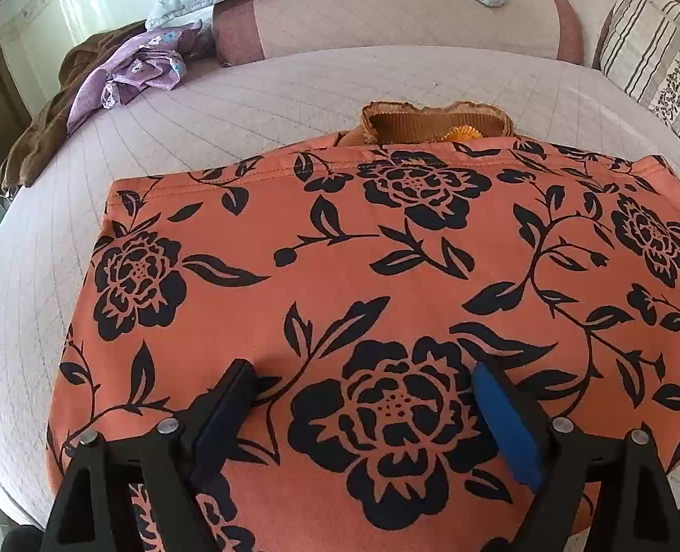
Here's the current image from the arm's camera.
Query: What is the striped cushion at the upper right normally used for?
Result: Resting or leaning against
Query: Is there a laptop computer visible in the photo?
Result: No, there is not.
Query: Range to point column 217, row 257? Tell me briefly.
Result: Estimated at 14.1cm.
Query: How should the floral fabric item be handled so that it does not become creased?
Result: It should be held by its edges and laid out flat without being bunched up.
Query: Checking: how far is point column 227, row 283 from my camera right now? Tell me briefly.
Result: Roughly 13.1cm from the viewpoint.
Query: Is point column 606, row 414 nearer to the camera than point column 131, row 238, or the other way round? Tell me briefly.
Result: It looks like point column 606, row 414 is nearer.
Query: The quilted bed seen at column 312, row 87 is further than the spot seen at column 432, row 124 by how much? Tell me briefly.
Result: 10.7cm more distance.
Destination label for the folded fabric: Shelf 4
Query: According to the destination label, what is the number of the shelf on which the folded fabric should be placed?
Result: The folded fabric should be placed on shelf 4.
